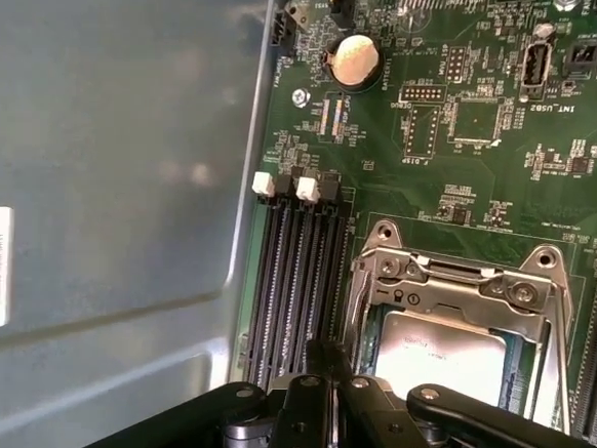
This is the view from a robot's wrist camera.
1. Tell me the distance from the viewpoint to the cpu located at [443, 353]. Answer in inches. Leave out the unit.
5.6
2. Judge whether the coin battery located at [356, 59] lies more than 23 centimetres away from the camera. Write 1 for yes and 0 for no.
0
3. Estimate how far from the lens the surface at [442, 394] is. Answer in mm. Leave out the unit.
106
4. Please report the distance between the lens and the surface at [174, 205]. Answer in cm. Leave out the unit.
14.5
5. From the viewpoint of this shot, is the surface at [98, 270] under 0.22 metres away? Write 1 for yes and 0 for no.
1
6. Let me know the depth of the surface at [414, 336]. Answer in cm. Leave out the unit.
14.6
